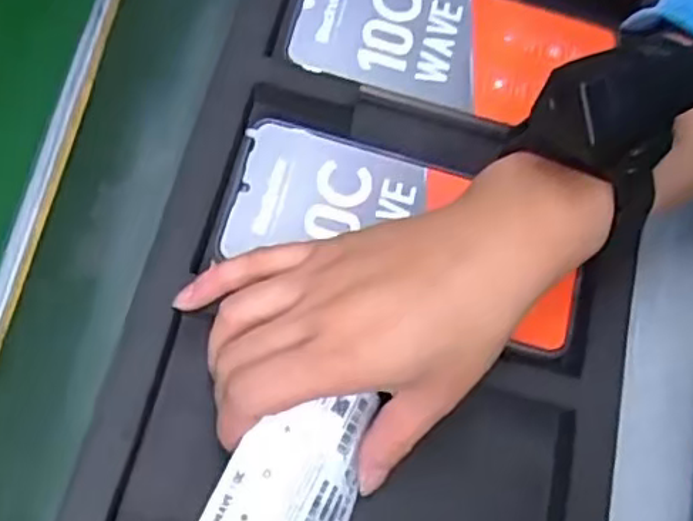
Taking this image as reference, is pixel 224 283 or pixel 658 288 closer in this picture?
pixel 224 283

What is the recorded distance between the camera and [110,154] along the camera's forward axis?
416 mm

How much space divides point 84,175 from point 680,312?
1.022 feet

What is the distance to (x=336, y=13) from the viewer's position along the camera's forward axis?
410mm

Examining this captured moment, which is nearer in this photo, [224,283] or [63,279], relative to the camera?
[224,283]

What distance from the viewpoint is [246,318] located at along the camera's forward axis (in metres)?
0.331

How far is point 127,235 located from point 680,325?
0.935 ft

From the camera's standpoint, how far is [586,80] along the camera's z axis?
288 mm

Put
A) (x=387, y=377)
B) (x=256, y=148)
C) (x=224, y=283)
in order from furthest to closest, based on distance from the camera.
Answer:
(x=256, y=148)
(x=224, y=283)
(x=387, y=377)

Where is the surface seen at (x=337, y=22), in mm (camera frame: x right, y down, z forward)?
(-4, -121, 409)

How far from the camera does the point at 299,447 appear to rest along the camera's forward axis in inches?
12.68

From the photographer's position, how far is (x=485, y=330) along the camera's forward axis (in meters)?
0.308

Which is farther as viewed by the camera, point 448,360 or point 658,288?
point 658,288

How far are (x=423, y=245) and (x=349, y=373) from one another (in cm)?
6.0

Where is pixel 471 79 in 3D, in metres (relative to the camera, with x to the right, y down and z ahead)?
(0.064, -0.093, 0.412)

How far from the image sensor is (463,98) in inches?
16.14

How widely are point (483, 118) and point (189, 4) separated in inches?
6.99

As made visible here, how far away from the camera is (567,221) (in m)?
0.314

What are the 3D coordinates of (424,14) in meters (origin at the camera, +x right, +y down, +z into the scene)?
(0.041, -0.128, 0.420)

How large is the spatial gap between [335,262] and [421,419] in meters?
0.074

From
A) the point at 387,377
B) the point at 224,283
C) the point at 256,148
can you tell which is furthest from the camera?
the point at 256,148

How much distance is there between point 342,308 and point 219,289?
6.0cm

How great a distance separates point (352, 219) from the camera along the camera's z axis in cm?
38.1
